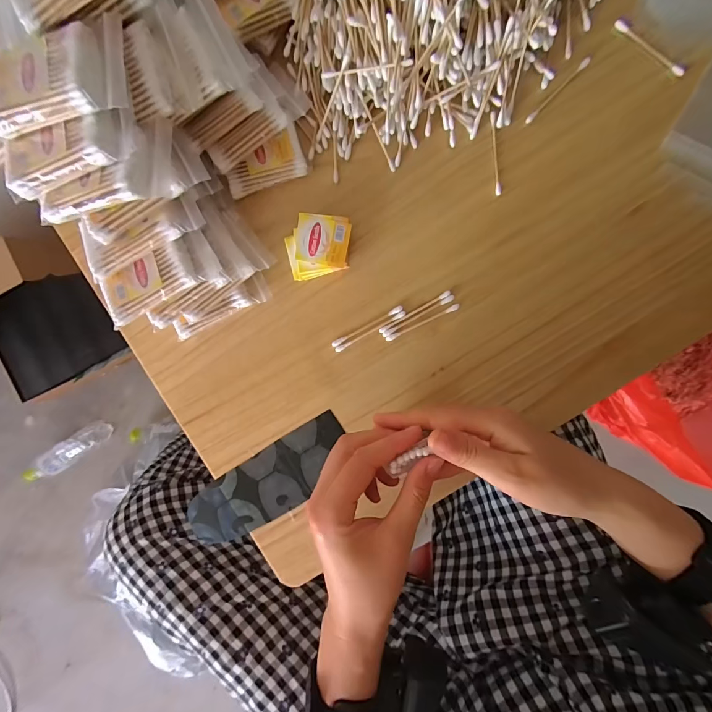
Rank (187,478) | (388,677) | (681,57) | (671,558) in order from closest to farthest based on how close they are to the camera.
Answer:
(671,558) → (388,677) → (681,57) → (187,478)

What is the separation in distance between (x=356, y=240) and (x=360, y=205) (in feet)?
0.103

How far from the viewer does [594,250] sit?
31.7cm

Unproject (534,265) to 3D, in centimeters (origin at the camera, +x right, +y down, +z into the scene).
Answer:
(16.1, -8.1, 31.8)

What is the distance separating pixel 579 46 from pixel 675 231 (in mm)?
182

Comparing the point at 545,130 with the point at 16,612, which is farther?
the point at 16,612

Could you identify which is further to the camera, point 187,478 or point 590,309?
point 187,478

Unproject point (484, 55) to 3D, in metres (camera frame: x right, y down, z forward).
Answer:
(0.102, -0.238, 0.281)

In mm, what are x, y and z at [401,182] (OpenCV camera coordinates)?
(41, -156, 318)

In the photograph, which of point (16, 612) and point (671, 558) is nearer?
point (671, 558)

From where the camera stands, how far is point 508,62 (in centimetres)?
28.4

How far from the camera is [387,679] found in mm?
241

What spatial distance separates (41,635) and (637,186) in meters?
1.574

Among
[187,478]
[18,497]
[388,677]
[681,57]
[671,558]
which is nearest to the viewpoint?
[671,558]

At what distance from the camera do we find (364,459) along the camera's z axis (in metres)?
0.226

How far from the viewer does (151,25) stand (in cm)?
24.2

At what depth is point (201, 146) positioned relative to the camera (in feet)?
0.920

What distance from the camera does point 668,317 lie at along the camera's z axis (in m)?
0.321

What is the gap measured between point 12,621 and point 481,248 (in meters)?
1.464

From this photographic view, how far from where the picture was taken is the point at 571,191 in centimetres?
31.5

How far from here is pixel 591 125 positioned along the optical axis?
1.027ft

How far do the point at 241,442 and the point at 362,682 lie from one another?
7.90 inches

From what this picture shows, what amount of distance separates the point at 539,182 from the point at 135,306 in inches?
13.96
